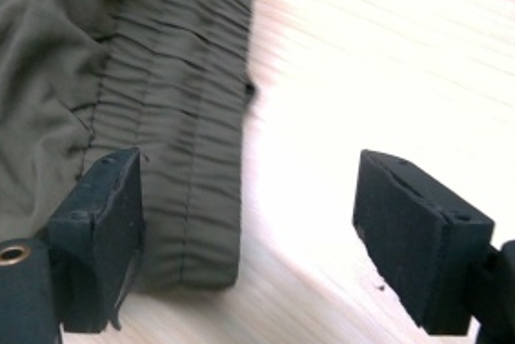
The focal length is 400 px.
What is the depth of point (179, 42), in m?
0.13
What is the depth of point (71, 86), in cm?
11.8
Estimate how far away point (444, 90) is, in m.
0.17
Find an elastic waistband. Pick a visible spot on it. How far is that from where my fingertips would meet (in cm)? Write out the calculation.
Where the fingertips would meet: at (245, 173), depth ≈ 11.2 cm
Elastic waistband: at (182, 115), depth ≈ 11.4 cm
Ahead = object depth - fingertip depth = 11.4 - 11.2 = 0.2 cm
Right of the fingertips ≈ -1.8 cm
Down from the fingertips ≈ -1.7 cm
Straight-line distance = √(ahead² + right² + down²) = √(0.2² + (-1.8)² + (-1.7)²) = 2.5 cm
